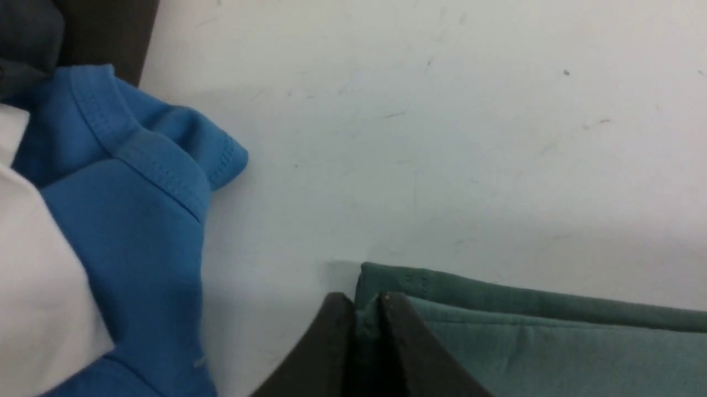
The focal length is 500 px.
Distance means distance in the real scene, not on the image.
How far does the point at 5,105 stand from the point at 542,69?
18.9 centimetres

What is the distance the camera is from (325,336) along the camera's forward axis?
92mm

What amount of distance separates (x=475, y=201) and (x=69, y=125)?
13.9cm

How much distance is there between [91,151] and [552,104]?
166mm

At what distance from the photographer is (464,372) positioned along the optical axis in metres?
0.081

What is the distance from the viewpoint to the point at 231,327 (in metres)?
0.174

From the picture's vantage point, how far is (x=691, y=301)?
0.174 m

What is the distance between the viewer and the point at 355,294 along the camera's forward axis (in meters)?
0.176

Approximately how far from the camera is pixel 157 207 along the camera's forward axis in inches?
5.78

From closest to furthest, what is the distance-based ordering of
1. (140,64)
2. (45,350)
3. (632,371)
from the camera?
1. (45,350)
2. (632,371)
3. (140,64)

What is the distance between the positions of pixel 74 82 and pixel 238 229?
7.1 centimetres

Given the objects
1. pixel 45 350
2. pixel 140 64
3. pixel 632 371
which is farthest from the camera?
pixel 140 64

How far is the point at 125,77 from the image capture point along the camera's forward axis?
0.598ft

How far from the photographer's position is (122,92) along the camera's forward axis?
0.166 meters

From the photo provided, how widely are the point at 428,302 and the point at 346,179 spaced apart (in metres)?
0.055

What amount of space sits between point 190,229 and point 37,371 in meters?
0.053

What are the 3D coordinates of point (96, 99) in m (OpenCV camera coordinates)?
(-0.083, -0.034, 0.161)

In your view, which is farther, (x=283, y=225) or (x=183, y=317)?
(x=283, y=225)

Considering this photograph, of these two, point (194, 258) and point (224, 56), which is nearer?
point (194, 258)

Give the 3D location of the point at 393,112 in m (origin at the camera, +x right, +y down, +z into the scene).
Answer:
(0.015, -0.036, 0.195)

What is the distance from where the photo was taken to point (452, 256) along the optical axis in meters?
0.179

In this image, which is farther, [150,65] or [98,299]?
[150,65]

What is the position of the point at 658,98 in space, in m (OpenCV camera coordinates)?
(0.118, -0.042, 0.195)
